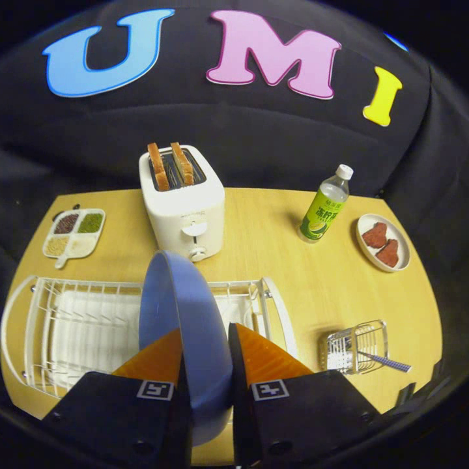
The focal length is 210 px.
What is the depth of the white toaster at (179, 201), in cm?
31.4
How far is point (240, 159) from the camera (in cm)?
56.3
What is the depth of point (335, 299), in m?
0.375
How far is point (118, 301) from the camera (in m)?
0.347
